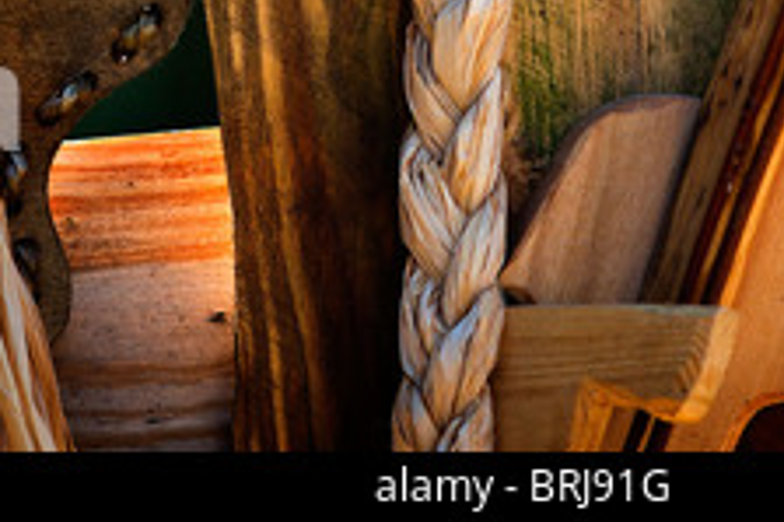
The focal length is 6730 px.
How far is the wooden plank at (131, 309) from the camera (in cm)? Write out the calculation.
Edges: (139, 135), (149, 451)
Actual size ≈ 11.7 cm
Size in pixels = √((149 − 139)² + (451 − 135)²) = 316 px
Distance = focal length × actual size ÷ size in pixels = 6730 × 11.7 ÷ 316 = 249.2 cm
